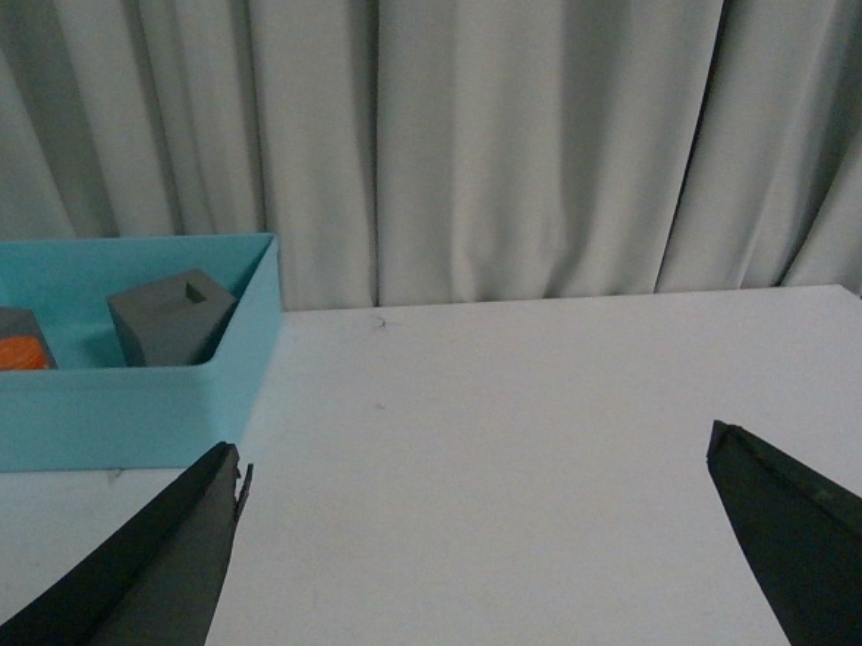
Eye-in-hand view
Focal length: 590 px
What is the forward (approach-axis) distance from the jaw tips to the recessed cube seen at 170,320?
34.5 cm in the pointing direction.
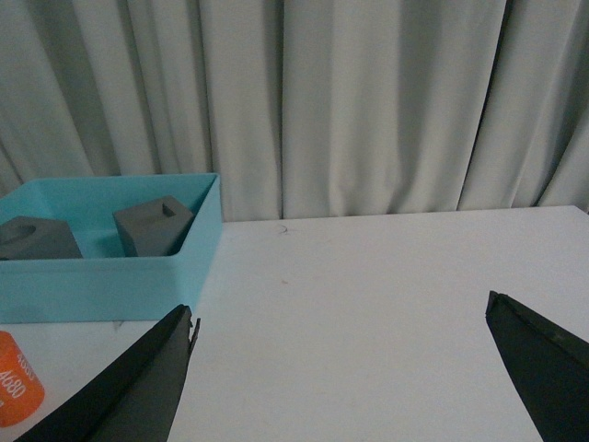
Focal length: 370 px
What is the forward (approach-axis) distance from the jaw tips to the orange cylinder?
14.0 cm in the pointing direction.
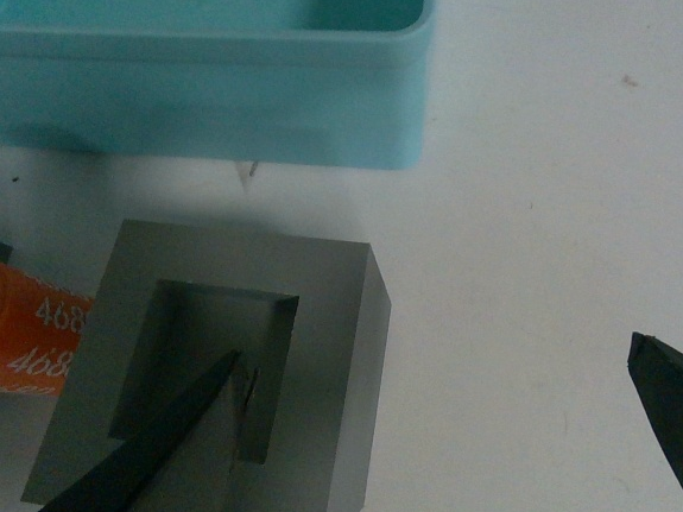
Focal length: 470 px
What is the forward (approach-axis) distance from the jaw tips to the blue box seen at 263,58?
10.3 cm in the pointing direction.
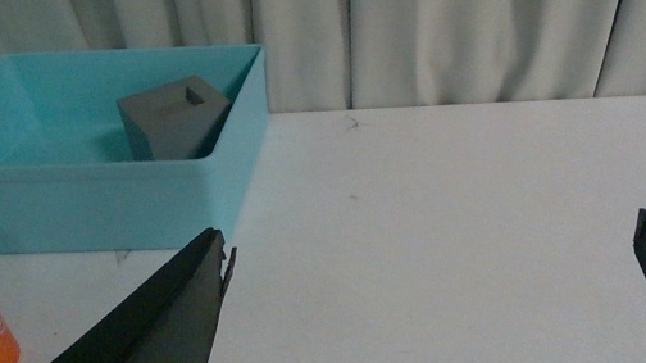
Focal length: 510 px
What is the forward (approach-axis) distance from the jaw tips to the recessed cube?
34.7 cm in the pointing direction.
